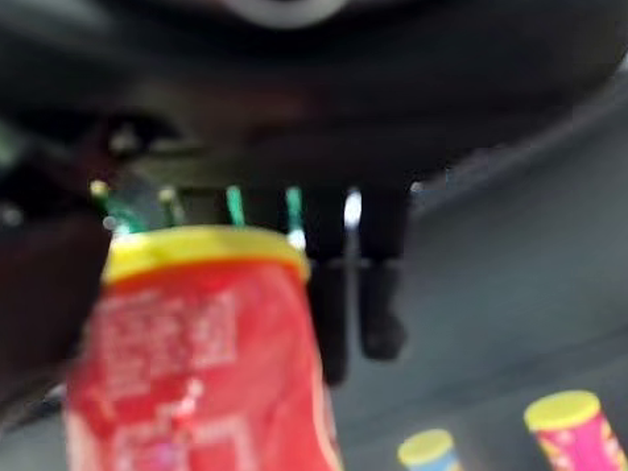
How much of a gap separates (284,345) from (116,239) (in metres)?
0.05

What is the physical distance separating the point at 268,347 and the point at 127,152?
0.171 feet

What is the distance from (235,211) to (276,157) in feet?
0.14

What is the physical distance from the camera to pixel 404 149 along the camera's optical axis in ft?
0.23

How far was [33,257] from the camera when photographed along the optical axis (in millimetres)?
79

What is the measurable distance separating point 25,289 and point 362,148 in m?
0.07

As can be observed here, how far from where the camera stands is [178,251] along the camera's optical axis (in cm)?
9.8

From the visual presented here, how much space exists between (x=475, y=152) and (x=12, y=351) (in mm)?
104

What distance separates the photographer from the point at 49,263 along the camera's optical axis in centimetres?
8.1

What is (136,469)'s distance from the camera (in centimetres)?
8.7

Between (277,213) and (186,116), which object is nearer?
(186,116)

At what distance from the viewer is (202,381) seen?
8.4 cm

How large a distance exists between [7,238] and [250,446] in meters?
0.07

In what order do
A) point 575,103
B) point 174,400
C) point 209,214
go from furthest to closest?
point 209,214, point 174,400, point 575,103

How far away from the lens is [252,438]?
8.8 cm

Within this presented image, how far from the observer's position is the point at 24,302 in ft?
0.27

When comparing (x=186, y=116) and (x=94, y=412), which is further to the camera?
(x=94, y=412)

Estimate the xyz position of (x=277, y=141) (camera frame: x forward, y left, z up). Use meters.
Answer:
(0.071, 0.007, 0.016)

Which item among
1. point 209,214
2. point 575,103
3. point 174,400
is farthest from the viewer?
point 209,214

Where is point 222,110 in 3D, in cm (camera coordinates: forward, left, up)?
(6.1, 1.4, 1.8)

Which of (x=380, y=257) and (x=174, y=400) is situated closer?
(x=174, y=400)

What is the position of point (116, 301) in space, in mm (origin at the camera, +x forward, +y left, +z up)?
(89, 45, -15)

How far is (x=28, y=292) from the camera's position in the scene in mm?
81
